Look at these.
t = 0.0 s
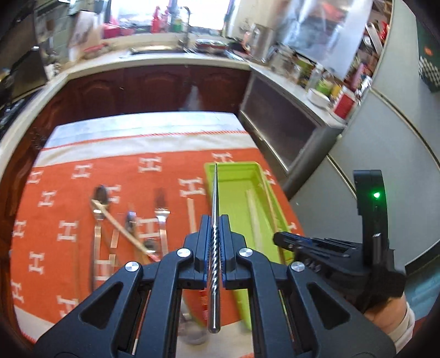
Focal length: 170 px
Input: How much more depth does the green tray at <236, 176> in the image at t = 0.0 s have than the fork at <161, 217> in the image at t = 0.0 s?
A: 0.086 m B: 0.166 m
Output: A
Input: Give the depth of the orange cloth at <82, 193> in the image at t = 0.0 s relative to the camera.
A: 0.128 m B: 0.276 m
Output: B
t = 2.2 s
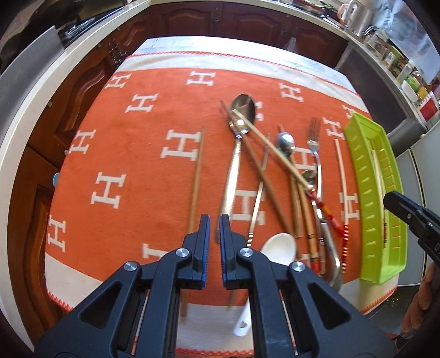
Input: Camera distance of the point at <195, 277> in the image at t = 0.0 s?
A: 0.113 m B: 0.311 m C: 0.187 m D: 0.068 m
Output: D
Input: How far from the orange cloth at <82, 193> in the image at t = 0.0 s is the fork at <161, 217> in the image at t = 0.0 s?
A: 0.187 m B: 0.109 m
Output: A
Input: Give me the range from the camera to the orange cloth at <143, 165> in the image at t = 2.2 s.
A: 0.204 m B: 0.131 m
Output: A
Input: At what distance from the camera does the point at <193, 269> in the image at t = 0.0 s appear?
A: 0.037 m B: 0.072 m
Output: B
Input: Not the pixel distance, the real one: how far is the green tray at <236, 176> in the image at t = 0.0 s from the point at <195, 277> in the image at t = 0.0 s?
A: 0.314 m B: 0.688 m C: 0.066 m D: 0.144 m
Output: A
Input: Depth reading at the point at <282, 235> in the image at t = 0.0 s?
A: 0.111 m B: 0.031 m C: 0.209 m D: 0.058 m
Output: C
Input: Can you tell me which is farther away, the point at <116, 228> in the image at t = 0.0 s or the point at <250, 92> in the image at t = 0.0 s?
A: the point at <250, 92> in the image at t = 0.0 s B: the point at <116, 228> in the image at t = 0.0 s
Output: A
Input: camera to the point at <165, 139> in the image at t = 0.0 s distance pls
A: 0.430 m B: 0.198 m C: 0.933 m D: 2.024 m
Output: A
